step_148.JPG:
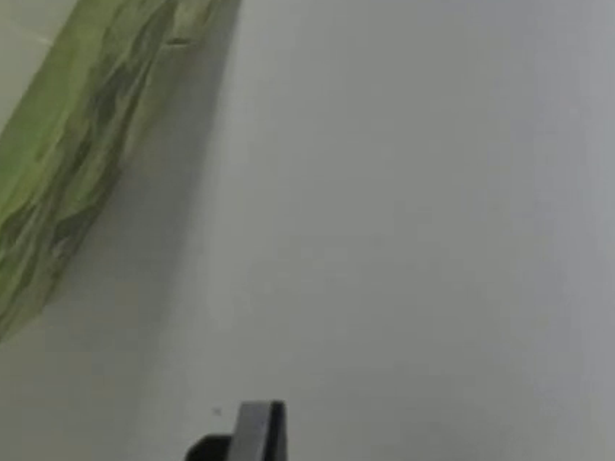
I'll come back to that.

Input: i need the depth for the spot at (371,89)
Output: About 0.324 metres.
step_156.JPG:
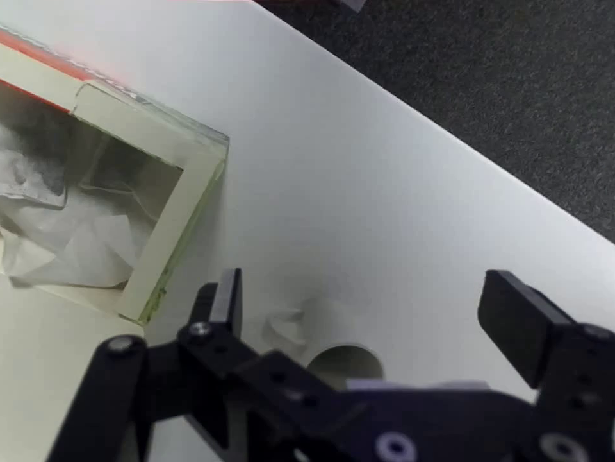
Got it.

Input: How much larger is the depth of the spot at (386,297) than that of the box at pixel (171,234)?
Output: The spot at (386,297) is farther by 0.185 metres.
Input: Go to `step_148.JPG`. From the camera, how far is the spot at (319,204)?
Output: I'd say 0.331 metres.
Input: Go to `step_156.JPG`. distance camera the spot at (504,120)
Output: I'd say 1.470 metres.
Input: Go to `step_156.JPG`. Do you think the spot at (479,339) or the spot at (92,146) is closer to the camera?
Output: Should be the spot at (92,146).
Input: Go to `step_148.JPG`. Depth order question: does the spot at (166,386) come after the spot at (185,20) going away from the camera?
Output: yes
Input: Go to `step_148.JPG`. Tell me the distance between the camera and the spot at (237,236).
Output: The depth is 0.335 metres.
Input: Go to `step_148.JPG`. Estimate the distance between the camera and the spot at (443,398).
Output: 0.340 metres.
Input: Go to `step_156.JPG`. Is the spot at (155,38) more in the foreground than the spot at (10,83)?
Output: no
